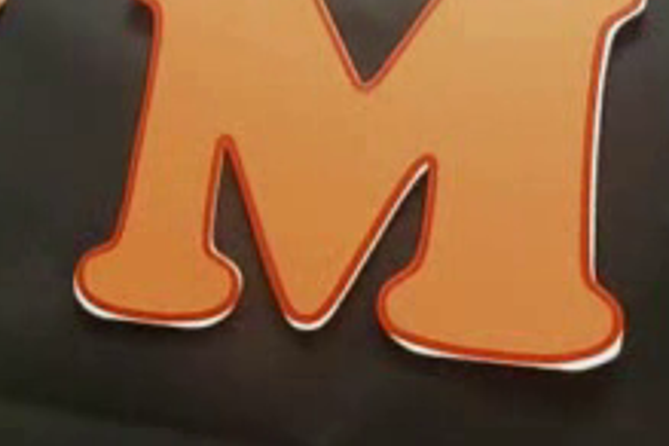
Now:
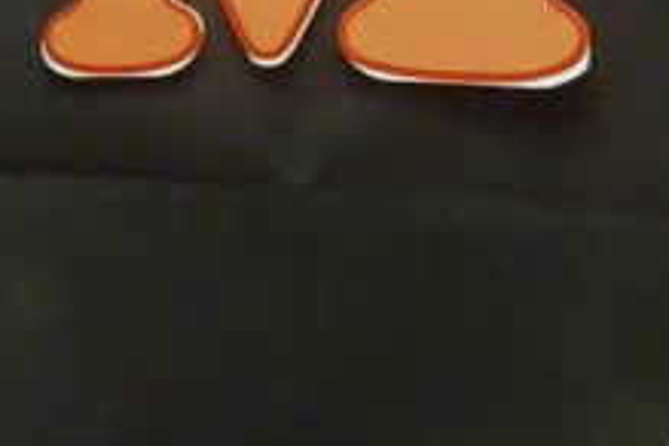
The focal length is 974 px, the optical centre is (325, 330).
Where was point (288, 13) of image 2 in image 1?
[329, 277]
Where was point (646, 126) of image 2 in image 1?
[663, 401]
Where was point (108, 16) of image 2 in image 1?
[145, 258]
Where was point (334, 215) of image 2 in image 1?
out of view
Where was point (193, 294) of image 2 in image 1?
out of view
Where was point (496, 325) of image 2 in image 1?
out of view
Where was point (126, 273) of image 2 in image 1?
out of view
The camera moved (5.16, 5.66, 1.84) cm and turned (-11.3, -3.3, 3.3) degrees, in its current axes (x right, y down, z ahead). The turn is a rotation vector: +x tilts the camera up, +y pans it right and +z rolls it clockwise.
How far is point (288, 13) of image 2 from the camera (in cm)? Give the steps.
Match in image 1: (329, 277)
Lens distortion: too large to triangulate
Depth ≈ 57.3 cm
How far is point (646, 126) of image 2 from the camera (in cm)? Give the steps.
Match in image 1: (663, 401)
Lens distortion: too large to triangulate
Depth ≈ 51.4 cm
